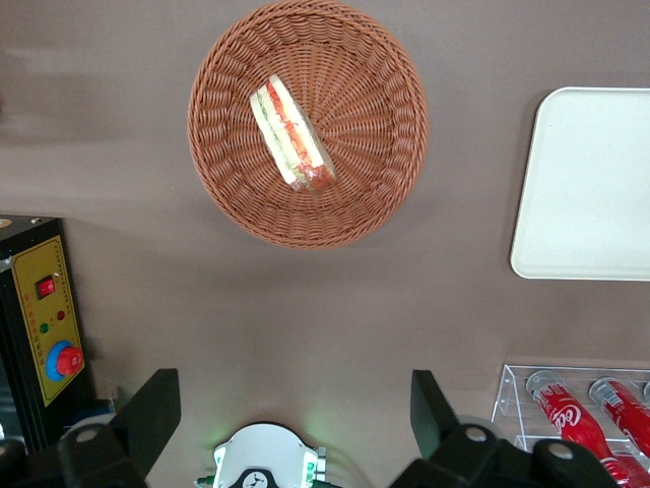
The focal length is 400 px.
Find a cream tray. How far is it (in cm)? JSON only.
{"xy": [589, 184], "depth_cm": 54.6}
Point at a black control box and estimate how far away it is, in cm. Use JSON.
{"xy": [41, 316], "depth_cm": 54.4}
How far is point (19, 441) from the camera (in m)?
0.544
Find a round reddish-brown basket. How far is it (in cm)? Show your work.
Position in the image: (376, 192)
Opposite edges: (187, 124), (428, 124)
Size in pixels = 428 − 187 = 241 px
Physical size ≈ 29.1 cm
Depth = focal length × physical size / size in pixels = 400 × 29.1 / 241 = 48.3 cm
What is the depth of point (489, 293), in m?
0.607
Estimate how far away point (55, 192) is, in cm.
56.7
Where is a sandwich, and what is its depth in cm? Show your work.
Position in the image: (293, 135)
Opposite edges: (268, 148), (308, 125)
Size in pixels = √((308 − 268)² + (148 − 125)²) = 46 px
Physical size ≈ 5.2 cm
Depth = focal length × physical size / size in pixels = 400 × 5.2 / 46 = 45.2 cm
